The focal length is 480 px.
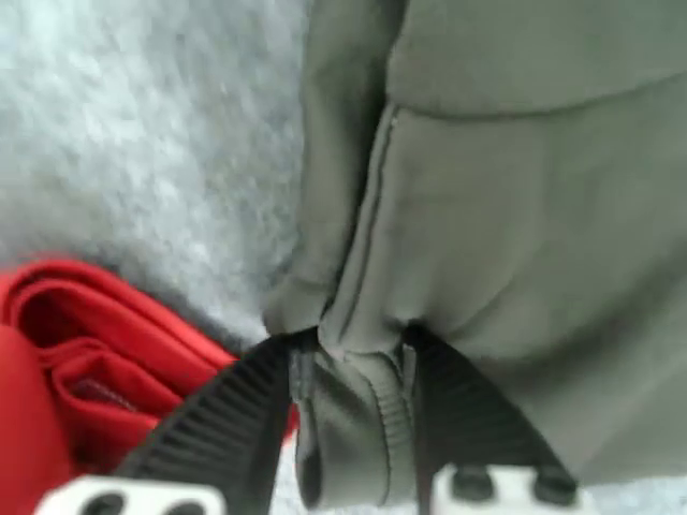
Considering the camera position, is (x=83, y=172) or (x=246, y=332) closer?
(x=83, y=172)

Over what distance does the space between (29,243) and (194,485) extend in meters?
0.07

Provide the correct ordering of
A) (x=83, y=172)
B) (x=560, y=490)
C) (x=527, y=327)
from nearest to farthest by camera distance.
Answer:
(x=560, y=490) → (x=83, y=172) → (x=527, y=327)

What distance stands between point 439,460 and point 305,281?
0.05 m

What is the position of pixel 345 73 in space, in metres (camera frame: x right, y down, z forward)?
(0.001, -0.033, 0.086)

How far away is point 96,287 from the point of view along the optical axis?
4.09 inches

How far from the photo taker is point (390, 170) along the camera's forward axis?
0.09 meters

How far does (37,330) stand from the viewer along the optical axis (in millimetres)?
105

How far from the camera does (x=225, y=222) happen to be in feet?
0.34

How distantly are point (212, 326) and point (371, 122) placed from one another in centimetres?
6.4

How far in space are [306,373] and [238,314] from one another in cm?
2.2

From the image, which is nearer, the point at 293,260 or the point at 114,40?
the point at 114,40

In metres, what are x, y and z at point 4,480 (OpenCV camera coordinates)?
(-0.058, 0.038, 0.083)

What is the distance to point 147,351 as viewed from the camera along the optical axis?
0.12m

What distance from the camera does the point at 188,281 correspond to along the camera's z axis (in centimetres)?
11.3

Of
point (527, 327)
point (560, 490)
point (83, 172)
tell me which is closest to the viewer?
point (560, 490)

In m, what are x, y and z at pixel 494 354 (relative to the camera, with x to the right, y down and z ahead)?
(0.039, 0.024, 0.123)

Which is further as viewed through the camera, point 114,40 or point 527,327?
point 527,327

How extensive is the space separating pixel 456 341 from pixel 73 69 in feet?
0.33

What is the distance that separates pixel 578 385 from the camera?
124 millimetres

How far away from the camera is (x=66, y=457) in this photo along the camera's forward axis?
102mm

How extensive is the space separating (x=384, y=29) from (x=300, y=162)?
30 mm

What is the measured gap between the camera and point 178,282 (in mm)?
113
